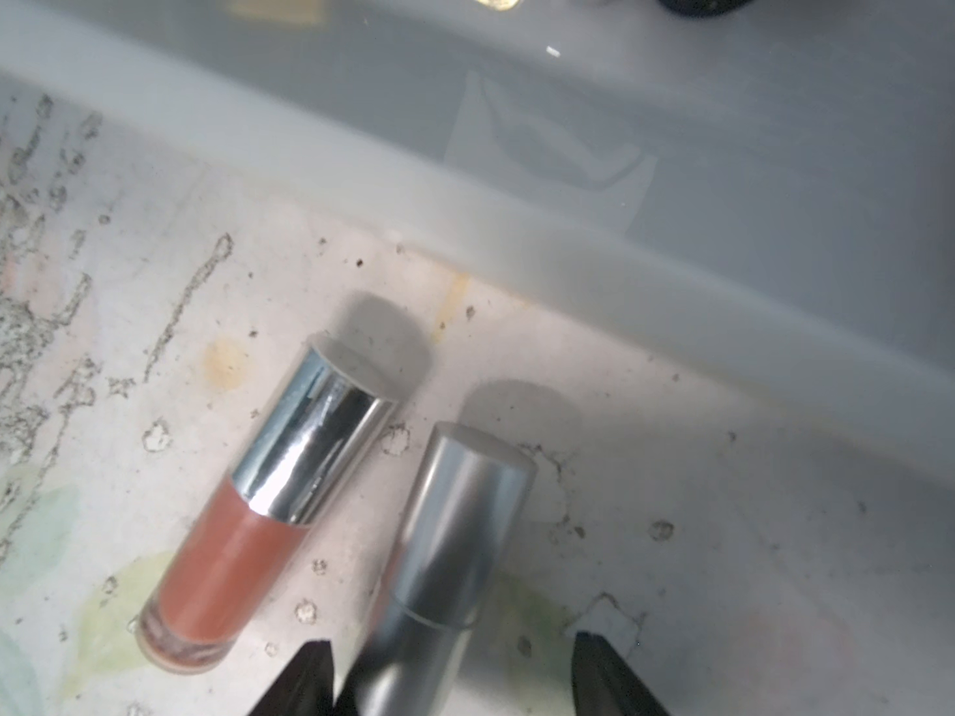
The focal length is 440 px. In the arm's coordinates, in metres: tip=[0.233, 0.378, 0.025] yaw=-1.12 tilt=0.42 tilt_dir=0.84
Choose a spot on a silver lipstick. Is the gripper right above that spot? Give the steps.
Silver lipstick: pixel (446, 529)
Where the gripper would land: (445, 656)
Offset right in the picture ≈ 0.002 m
Offset up in the picture ≈ 0.029 m
Picture right, in the arm's axes = (cos(yaw), sin(yaw)) = (cos(-1.12), sin(-1.12)) = (0.436, -0.900)
Picture up, in the arm's axes = (-sin(yaw), cos(yaw)) = (0.900, 0.436)
Move = offset right × picture right + offset up × picture up = 0.002 × (0.436, -0.900) + 0.029 × (0.900, 0.436) = (0.027, 0.011) m
Target = tip + move = (0.233, 0.378) + (0.027, 0.011) = (0.260, 0.389) m
Length of the move = √(0.027² + 0.011²) = 0.029 m
Lined up (within 0.02 m)? 0.029 ≥ 0.02, so no
